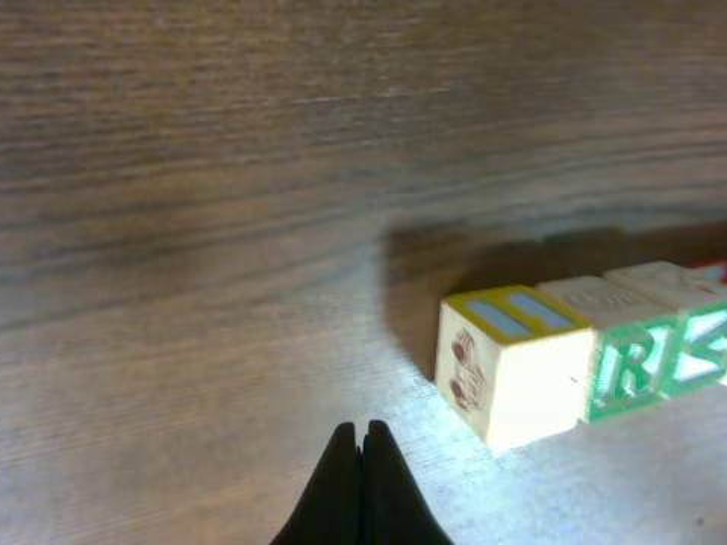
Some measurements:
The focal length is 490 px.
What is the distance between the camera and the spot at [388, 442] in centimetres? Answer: Around 8.4 cm.
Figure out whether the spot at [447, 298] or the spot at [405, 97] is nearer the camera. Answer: The spot at [405, 97].
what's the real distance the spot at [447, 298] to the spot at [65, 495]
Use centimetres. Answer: About 11.0 cm, straight-line.
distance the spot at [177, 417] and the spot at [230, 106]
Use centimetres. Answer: They're about 7.7 cm apart.
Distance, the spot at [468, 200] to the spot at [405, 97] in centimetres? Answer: Roughly 3.3 cm.
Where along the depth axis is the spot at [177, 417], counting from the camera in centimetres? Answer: Roughly 12.4 cm.
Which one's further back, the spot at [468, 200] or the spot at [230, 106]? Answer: The spot at [468, 200] is farther.
